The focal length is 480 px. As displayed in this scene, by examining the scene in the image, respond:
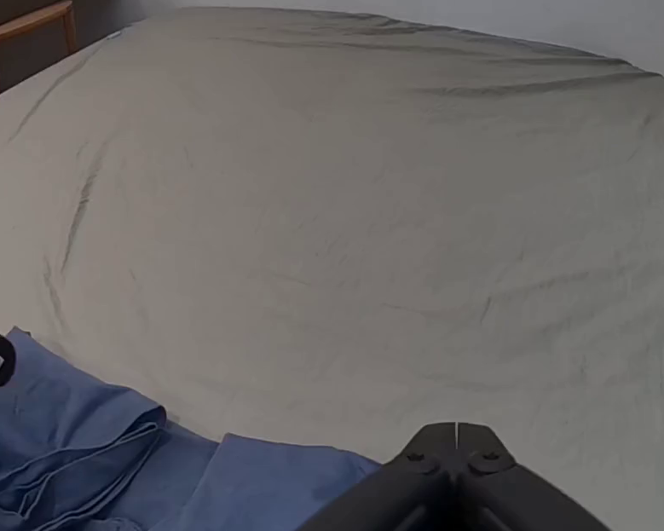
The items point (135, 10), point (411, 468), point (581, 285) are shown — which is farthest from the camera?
point (135, 10)

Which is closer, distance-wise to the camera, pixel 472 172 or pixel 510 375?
pixel 510 375

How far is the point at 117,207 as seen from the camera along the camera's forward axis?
2.023ft

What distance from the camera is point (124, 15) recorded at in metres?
1.623

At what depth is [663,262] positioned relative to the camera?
0.482m

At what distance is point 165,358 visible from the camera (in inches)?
17.13

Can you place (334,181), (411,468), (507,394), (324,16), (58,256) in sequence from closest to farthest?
1. (411,468)
2. (507,394)
3. (58,256)
4. (334,181)
5. (324,16)

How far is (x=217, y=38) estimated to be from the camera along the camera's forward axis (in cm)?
116.2

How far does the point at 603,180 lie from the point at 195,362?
23.31 inches

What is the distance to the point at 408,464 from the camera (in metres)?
0.092

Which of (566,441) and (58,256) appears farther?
(58,256)

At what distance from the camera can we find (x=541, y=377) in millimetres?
389

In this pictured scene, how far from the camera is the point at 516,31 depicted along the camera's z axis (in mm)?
1158

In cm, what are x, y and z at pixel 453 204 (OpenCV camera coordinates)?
(15.0, -7.5, 58.6)

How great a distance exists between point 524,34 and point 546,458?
1197 millimetres

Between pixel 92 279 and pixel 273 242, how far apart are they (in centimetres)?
21.3

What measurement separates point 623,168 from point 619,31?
0.691 metres

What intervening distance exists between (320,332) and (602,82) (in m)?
0.938

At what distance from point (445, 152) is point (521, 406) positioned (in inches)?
16.84

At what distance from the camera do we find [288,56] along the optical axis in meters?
1.026

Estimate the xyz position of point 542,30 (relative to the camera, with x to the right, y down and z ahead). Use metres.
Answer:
(0.551, -0.649, 1.126)

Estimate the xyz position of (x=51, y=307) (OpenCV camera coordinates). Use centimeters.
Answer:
(-31.2, 4.9, 48.7)

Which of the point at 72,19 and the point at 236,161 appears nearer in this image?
the point at 236,161
